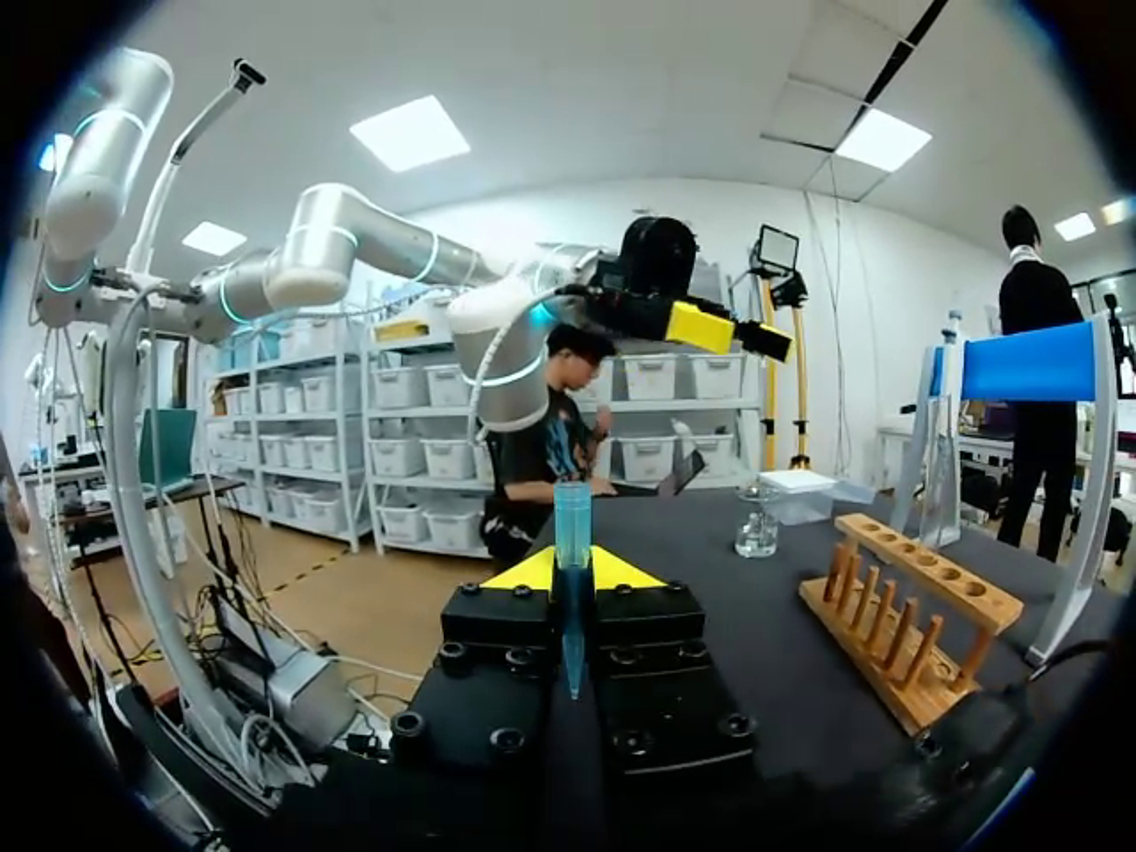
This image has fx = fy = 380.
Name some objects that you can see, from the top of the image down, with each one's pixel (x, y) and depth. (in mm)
1. white storage bin: [648, 377], 1898 mm
2. white storage bin: [716, 377], 1848 mm
3. white storage bin: [448, 386], 2032 mm
4. white storage bin: [396, 387], 2022 mm
5. white storage bin: [600, 389], 1940 mm
6. white storage bin: [293, 394], 2232 mm
7. white storage bin: [270, 396], 2256 mm
8. white storage bin: [295, 448], 2200 mm
9. white storage bin: [716, 451], 1842 mm
10. white storage bin: [274, 455], 2254 mm
11. white storage bin: [389, 457], 2075 mm
12. white storage bin: [448, 458], 2012 mm
13. white storage bin: [652, 458], 1864 mm
14. laptop: [684, 473], 1323 mm
15. white storage bin: [279, 497], 2275 mm
16. white storage bin: [398, 524], 2080 mm
17. white storage bin: [453, 528], 2008 mm
18. clear glass bottle: [757, 535], 421 mm

